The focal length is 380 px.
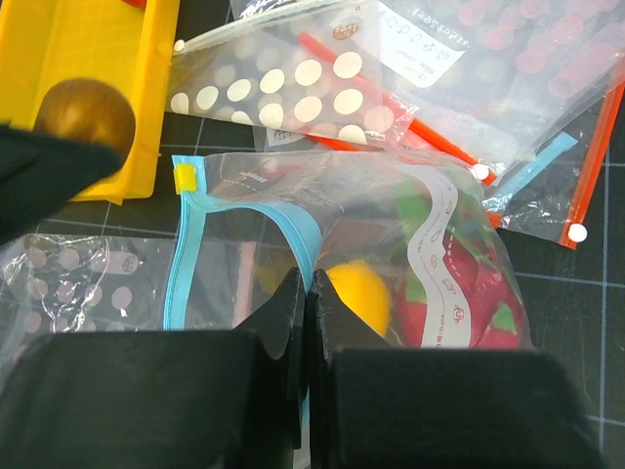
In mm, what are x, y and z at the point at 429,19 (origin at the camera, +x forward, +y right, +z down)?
(395, 120, -224)

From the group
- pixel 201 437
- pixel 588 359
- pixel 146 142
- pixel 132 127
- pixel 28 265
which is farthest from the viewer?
pixel 28 265

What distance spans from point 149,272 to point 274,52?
0.287 m

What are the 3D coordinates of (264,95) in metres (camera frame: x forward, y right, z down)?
(0.404, -0.053, -0.147)

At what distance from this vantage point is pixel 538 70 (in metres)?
0.358

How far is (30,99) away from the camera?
0.521 meters

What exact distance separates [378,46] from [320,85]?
0.071m

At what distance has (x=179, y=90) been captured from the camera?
453mm

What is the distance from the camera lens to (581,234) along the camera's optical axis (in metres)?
0.326

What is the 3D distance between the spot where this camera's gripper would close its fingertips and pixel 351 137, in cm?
24.5

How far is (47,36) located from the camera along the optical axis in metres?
0.545

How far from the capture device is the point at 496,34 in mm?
375

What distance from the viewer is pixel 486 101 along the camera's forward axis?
0.366 meters

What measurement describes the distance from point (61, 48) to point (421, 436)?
0.692 meters

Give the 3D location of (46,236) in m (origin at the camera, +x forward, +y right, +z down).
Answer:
(0.472, -0.334, 0.003)

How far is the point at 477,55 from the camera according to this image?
1.238ft

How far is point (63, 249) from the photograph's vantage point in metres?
0.462

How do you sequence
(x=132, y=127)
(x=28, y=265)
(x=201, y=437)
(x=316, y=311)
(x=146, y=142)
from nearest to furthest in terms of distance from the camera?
(x=201, y=437) → (x=316, y=311) → (x=132, y=127) → (x=146, y=142) → (x=28, y=265)

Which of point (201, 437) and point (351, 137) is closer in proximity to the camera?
point (201, 437)

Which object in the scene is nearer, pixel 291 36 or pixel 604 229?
pixel 604 229

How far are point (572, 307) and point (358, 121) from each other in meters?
0.247

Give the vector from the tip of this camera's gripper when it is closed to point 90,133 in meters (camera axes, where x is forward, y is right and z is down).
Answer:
(0.037, -0.107, -0.067)

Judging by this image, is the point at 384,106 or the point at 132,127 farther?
the point at 384,106

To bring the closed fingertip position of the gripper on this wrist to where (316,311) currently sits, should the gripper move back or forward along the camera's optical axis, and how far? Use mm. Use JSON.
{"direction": "back", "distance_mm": 48}

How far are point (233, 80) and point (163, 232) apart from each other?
7.57 inches

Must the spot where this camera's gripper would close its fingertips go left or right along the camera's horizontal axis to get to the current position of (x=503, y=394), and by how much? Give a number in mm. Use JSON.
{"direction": "right", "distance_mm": 19}

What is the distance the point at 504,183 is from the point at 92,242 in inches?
18.01
